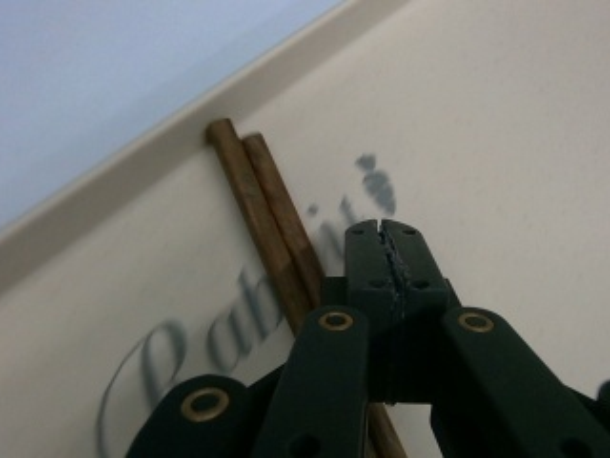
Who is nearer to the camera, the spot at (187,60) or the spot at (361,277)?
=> Going with the spot at (361,277).
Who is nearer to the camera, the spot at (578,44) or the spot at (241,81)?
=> Going with the spot at (241,81).
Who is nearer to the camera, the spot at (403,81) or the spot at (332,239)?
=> Going with the spot at (332,239).
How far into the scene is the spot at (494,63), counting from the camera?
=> 147 mm from the camera.
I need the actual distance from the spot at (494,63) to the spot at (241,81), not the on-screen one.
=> It comes to 93 mm.
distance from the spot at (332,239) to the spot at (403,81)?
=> It's about 64 mm.
